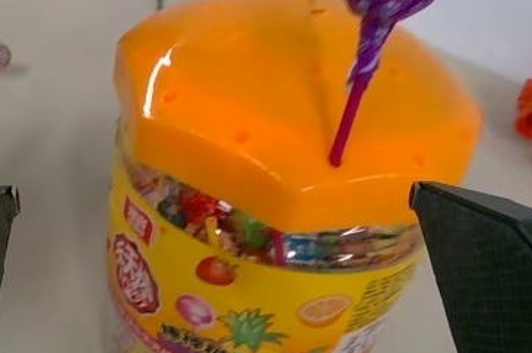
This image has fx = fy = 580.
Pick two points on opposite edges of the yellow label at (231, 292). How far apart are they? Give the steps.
True span ≈ 12.4 cm
Edges: (108, 253), (375, 339)
Span in the image = √((375 - 108)² + (339 - 253)²) = 281 px
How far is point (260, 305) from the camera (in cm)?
21.5
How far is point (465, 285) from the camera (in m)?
0.085
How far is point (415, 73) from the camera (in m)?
0.201
